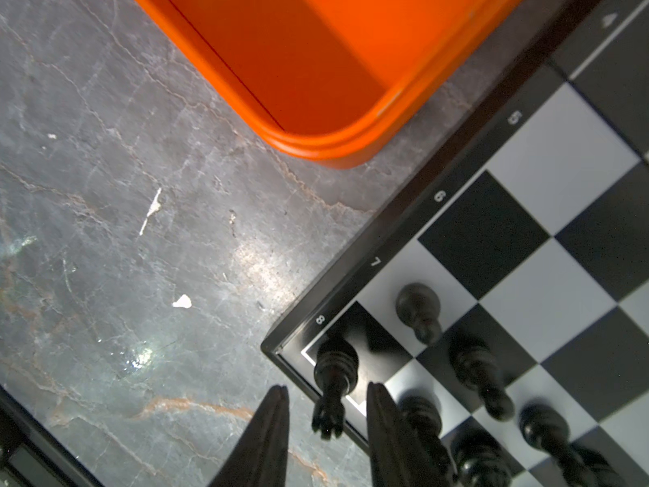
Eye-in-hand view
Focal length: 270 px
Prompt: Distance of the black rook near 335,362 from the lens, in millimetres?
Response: The depth is 106 millimetres.

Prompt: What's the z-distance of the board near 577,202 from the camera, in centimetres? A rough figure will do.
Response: 9 centimetres or so.

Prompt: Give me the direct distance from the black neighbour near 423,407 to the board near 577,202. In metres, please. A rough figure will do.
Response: They're about 0.09 metres apart.

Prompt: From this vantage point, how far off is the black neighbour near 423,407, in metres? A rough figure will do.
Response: Somewhere near 0.11 metres.

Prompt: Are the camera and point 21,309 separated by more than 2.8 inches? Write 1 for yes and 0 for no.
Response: 1

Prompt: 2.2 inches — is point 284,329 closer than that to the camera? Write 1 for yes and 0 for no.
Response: 0

